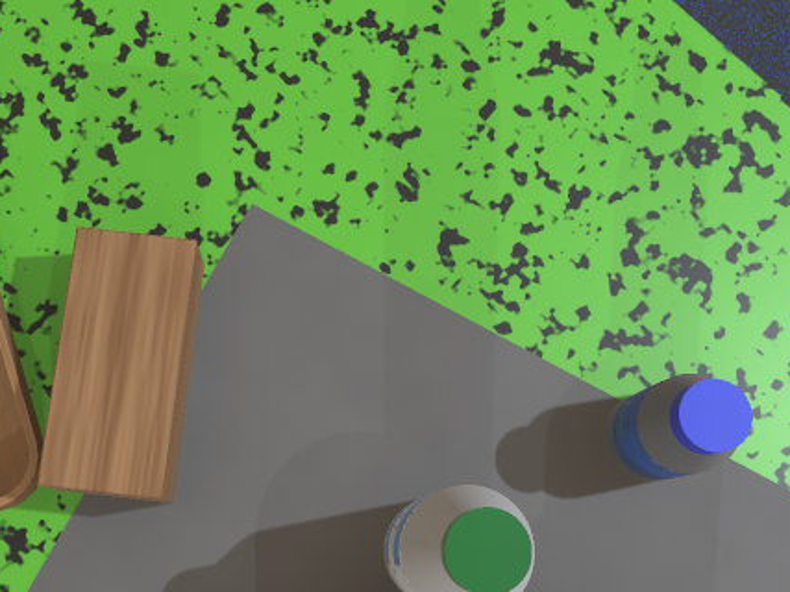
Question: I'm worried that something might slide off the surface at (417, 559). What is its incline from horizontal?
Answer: 69°

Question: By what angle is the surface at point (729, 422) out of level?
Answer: 0°

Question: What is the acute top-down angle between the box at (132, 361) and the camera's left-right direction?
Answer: 84°

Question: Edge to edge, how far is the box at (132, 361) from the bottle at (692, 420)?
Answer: 20 cm

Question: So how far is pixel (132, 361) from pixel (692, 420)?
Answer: 24 cm

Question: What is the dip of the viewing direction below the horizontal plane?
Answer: 77°

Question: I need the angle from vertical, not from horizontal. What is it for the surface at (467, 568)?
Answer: 90°

